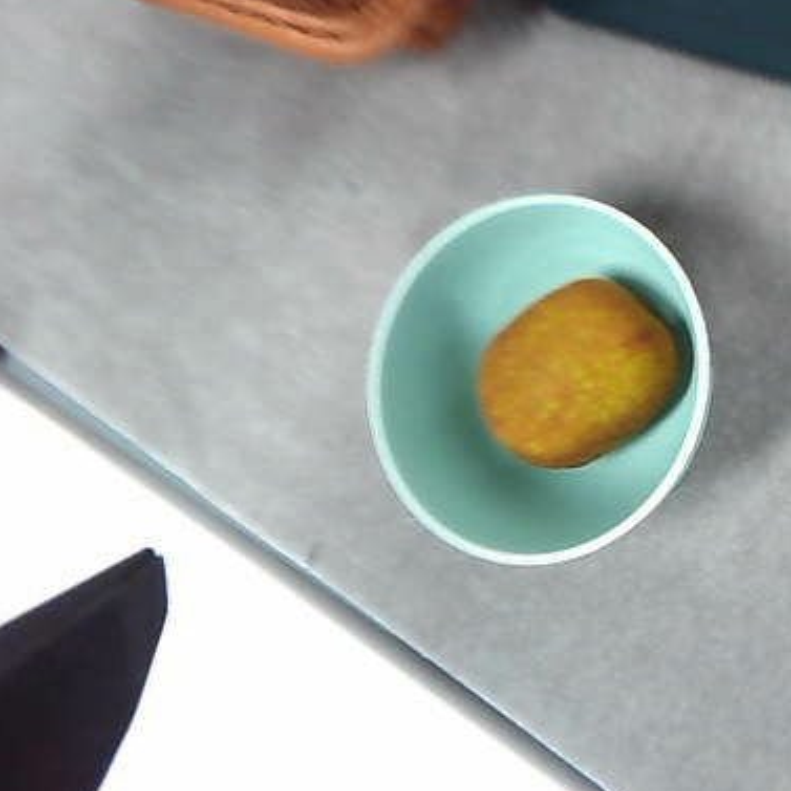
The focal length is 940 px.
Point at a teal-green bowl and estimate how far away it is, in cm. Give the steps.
Pixel: (504, 508)
Edge pixels: (539, 196), (539, 563)
Size in pixels = 563 - 196 = 367 px
True size ≈ 12.0 cm
Distance = focal length * true size / size in pixels = 940 * 12.0 / 367 = 30.7 cm
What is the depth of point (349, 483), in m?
0.394
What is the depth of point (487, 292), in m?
0.349
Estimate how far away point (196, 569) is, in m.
0.424
